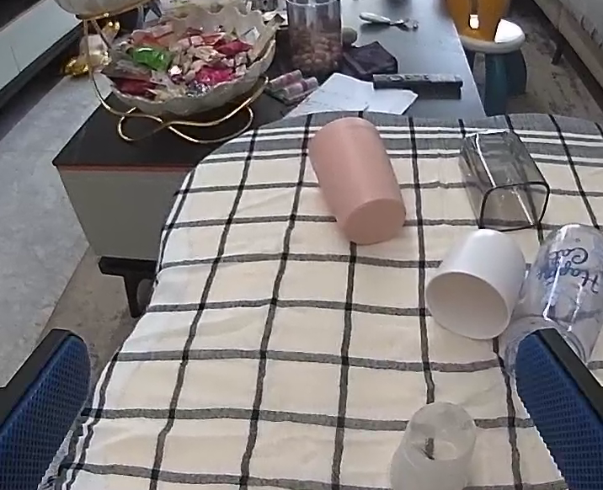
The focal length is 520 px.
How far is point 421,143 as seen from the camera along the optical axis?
56.7 cm

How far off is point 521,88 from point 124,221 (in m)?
1.342

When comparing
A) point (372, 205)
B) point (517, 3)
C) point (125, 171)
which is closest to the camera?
point (372, 205)

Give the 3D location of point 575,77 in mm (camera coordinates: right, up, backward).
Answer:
(1022, 599, -1648)

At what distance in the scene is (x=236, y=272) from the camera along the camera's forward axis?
451mm

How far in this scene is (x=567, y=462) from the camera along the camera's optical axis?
3.27 inches

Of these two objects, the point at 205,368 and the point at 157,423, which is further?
the point at 205,368

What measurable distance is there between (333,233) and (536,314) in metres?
0.210

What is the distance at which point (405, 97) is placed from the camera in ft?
2.682

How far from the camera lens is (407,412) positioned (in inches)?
13.60

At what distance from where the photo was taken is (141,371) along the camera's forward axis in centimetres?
38.1

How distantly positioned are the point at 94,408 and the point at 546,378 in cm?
34.7

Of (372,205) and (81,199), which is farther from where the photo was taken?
(81,199)

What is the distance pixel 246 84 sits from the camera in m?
0.727

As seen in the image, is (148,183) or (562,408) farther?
(148,183)

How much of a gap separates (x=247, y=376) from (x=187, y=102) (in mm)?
458

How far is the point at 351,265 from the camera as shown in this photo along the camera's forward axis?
1.469 ft

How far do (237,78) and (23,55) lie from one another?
1464mm

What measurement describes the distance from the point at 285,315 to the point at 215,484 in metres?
0.151

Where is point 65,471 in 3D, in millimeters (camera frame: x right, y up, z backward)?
(-167, -166, -317)

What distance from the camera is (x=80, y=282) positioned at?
1.126 m

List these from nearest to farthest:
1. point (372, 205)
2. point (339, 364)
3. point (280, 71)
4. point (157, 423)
point (157, 423), point (339, 364), point (372, 205), point (280, 71)

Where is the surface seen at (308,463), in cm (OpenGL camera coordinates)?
(0.5, -14.6, -32.2)
